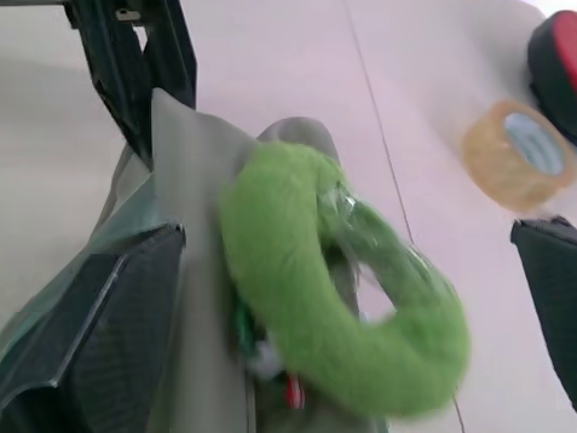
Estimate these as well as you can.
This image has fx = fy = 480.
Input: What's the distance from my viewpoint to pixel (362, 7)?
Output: about 520 mm
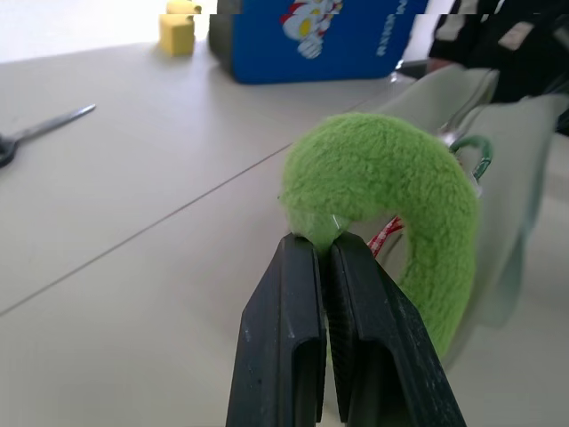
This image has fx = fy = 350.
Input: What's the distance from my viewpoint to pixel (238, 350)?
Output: about 61 mm
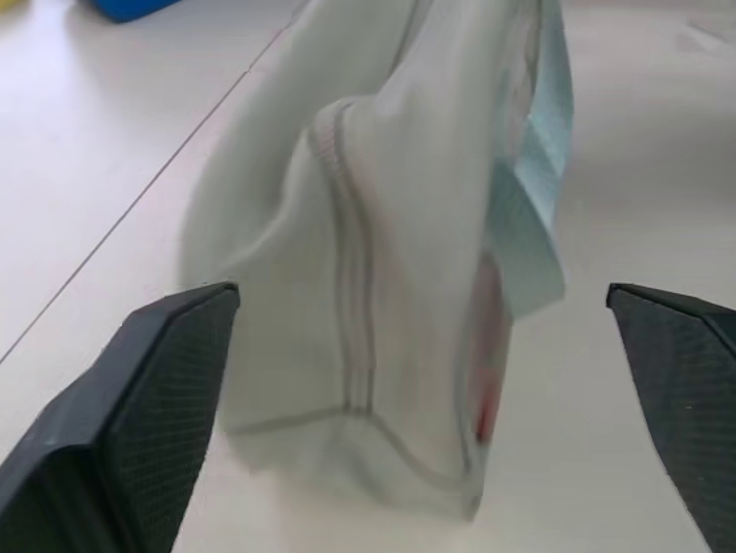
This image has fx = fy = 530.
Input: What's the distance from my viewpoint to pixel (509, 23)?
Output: about 120 mm
